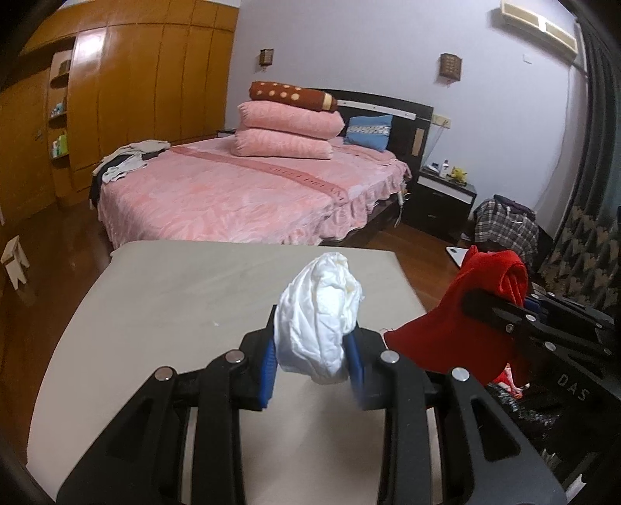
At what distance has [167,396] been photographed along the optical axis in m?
0.054

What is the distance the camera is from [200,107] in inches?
102.30

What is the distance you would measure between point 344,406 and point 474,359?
0.502 ft

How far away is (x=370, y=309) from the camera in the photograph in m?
0.352

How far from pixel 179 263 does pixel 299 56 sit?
2858 millimetres

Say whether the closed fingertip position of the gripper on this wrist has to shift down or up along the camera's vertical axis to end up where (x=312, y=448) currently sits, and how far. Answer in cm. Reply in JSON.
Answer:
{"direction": "down", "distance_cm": 15.2}

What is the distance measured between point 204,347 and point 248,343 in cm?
21.4

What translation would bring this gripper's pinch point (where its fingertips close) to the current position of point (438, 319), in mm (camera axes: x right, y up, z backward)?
(91, -12, -22)

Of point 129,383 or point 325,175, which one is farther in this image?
point 325,175

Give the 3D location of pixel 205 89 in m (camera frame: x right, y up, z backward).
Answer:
(-1.507, 2.326, -2.500)

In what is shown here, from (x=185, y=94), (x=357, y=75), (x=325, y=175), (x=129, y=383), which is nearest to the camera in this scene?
(x=129, y=383)

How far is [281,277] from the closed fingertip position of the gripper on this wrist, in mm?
262

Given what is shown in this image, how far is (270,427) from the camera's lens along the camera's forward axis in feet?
0.626

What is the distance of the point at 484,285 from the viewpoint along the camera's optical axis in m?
0.115

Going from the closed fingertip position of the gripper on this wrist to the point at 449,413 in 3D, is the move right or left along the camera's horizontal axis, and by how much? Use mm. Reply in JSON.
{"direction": "right", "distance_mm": 44}

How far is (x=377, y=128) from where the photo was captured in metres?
1.778

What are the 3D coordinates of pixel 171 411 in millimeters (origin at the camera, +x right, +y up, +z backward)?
(-43, -48, -52)

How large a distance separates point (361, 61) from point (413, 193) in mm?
1477

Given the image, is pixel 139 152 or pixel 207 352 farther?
pixel 139 152

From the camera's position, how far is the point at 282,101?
46.14 inches

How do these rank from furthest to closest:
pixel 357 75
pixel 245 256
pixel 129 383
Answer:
pixel 357 75 > pixel 245 256 > pixel 129 383

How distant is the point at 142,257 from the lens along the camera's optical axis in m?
0.375

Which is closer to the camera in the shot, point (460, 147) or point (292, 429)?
point (292, 429)

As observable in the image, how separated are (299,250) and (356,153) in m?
1.545

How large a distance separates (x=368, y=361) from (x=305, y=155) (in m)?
1.413

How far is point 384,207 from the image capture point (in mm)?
1422

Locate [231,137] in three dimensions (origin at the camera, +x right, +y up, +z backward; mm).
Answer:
(-801, 1168, -2062)
